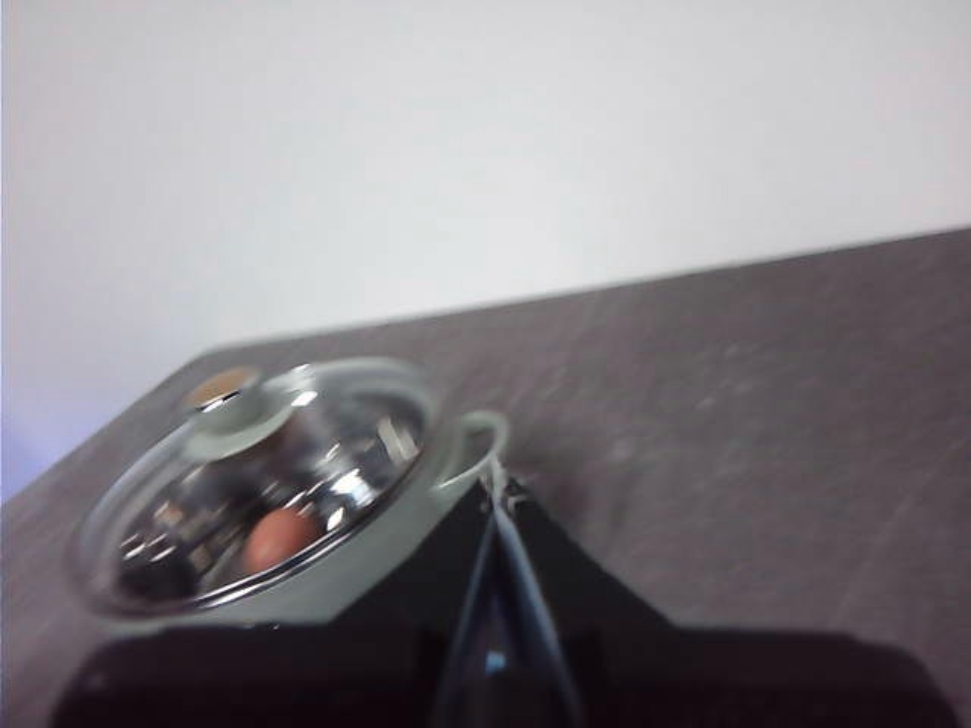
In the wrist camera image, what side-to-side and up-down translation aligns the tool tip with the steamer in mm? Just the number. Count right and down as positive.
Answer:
[-52, 138]
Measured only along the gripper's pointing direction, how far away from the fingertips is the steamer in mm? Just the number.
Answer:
184
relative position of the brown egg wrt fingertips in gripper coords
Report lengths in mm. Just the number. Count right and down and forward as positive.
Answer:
[-142, 193, 256]
